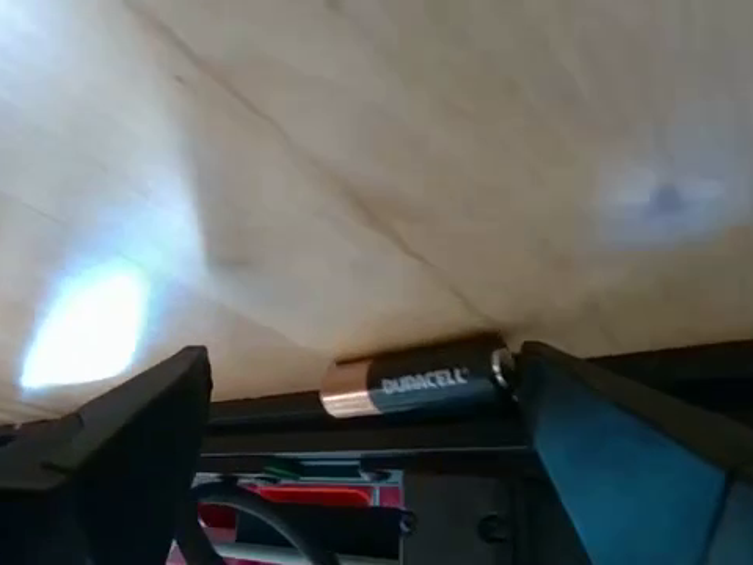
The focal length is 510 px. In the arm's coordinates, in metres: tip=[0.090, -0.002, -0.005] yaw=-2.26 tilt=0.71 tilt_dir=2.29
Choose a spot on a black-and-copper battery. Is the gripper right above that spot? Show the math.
Black-and-copper battery: at (440, 375)
Going straight down, the gripper lands at: (374, 326)
Error right in the image ≈ 0.017 m
Error up in the image ≈ -0.009 m
Image right, in the arm's axes = (cos(yaw), sin(yaw)) = (cos(-2.26), sin(-2.26)) = (-0.636, -0.772)
Image up, in the arm's axes = (-sin(yaw), cos(yaw)) = (0.772, -0.636)
Move = error right · image right + error up · image up = 0.017 · (-0.636, -0.772) + (-0.009) · (0.772, -0.636) = (-0.018, -0.007) m
New position = tip + move = (0.090, -0.002) + (-0.018, -0.007) = (0.072, -0.009) m
Distance to move = √((-0.018)² + (-0.007)²) = 0.019 m
Lined up (within 0.02 m)? 0.019 < 0.02, so yes
